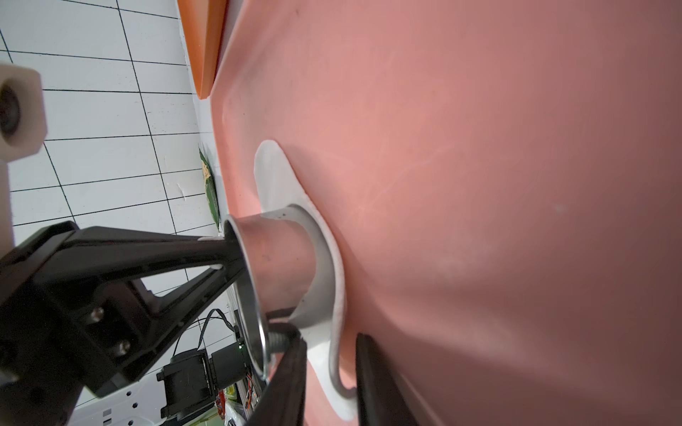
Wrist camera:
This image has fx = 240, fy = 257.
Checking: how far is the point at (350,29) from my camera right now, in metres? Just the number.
0.069
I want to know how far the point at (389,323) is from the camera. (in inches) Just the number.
3.2
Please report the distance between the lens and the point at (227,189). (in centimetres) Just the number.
26.4
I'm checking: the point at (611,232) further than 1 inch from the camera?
yes
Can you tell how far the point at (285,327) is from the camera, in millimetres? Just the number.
89
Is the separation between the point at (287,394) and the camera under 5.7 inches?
yes
